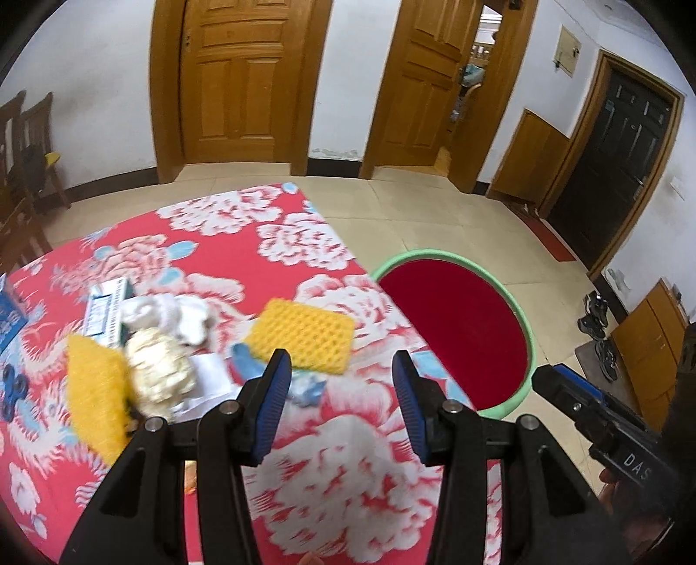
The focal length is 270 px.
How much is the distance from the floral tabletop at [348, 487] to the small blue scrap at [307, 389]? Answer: 78 mm
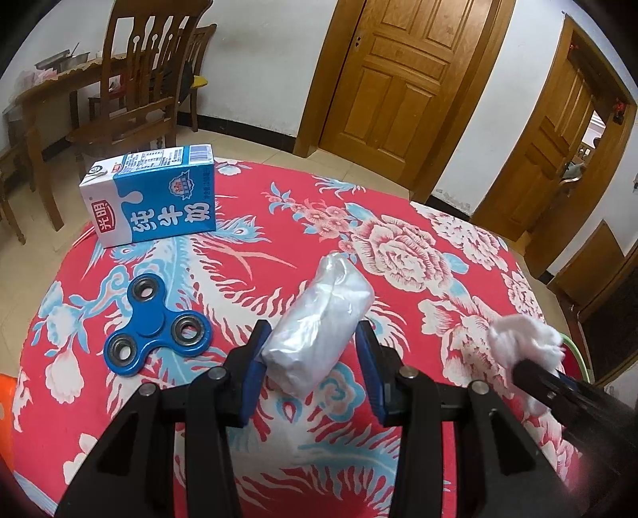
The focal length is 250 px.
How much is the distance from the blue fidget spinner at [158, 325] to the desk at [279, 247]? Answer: 113 mm
